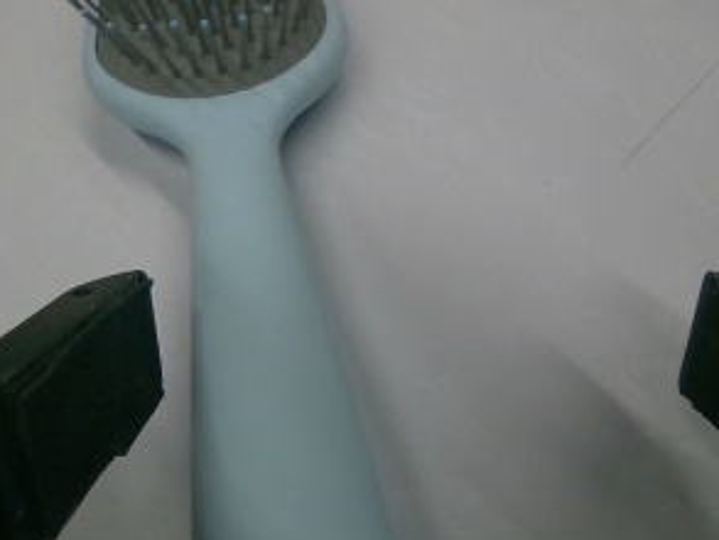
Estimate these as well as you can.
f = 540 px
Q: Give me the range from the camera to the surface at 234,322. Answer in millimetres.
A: 97 mm.
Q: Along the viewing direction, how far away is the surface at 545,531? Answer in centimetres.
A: 9.4 cm.
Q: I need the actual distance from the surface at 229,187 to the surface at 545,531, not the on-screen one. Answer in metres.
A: 0.091 m.
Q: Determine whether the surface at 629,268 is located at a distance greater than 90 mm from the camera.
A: Yes.
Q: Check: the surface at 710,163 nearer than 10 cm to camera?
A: No.
